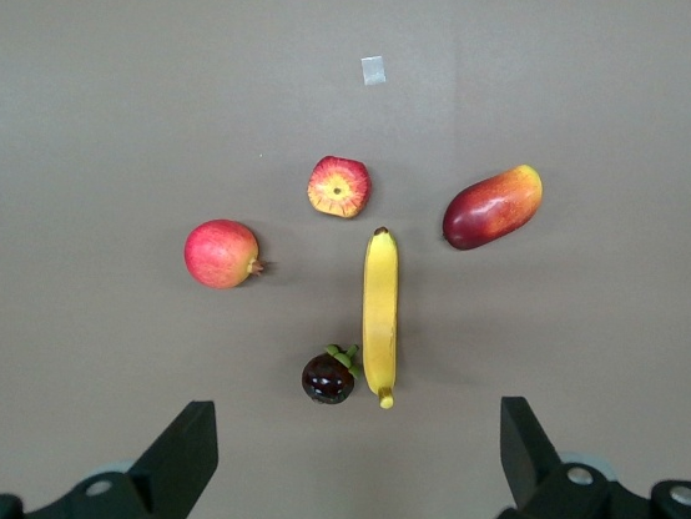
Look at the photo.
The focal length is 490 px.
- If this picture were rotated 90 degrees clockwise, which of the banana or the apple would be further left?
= the banana
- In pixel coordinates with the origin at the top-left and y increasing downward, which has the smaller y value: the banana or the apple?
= the apple
